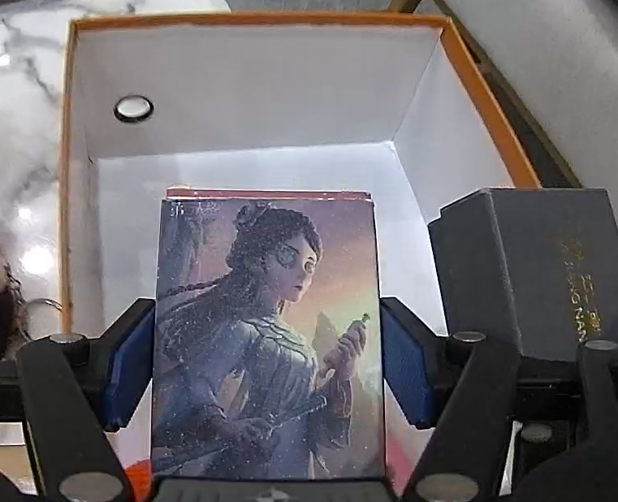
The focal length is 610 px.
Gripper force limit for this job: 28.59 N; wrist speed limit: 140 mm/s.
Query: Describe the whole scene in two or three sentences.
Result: A two-jawed gripper holds an illustrated box in front of an open box with a white interior and orange edges. A dark grey box with gold markings sits to the right. A pale, marble-patterned surface is visible on the left.
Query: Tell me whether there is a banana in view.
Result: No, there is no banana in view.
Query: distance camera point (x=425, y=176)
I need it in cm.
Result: around 38.0 cm
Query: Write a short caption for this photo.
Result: Gripper holding an illustrated box
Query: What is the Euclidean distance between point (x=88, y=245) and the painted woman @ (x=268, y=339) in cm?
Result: around 18.3 cm
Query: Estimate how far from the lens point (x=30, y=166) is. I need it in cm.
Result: around 35.2 cm
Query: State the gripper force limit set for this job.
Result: The gripper force limit is 28.59 N.
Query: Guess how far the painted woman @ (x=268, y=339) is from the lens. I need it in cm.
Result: around 13.7 cm
